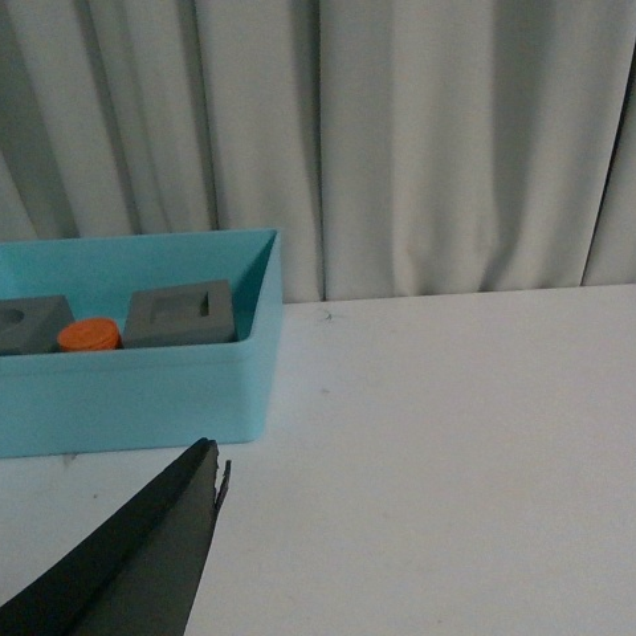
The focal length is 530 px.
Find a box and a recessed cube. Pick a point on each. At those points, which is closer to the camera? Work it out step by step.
Box: pixel (167, 396), depth ≈ 39.7 cm
Recessed cube: pixel (184, 314), depth ≈ 46.3 cm
Comparison: 39.7 < 46.3
Answer: box
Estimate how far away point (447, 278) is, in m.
0.640
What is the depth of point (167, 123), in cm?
50.8
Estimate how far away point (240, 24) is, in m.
0.475
